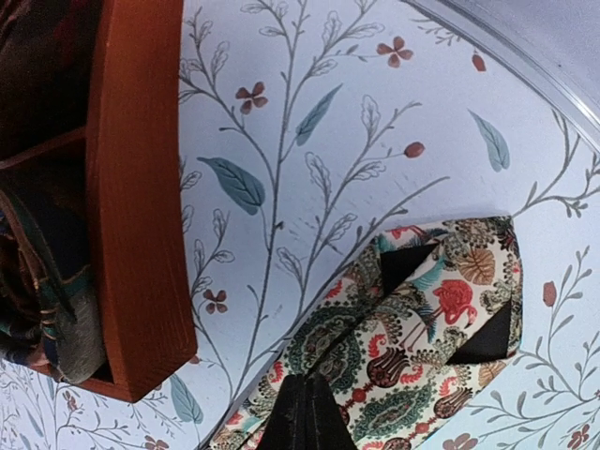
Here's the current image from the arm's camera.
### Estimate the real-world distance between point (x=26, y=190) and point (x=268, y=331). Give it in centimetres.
10.3

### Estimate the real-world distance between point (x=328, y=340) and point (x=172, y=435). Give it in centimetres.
11.1

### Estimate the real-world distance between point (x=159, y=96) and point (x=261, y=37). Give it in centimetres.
5.1

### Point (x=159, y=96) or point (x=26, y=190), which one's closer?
point (x=26, y=190)

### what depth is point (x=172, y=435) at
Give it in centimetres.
13.9

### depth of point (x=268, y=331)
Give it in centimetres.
12.7

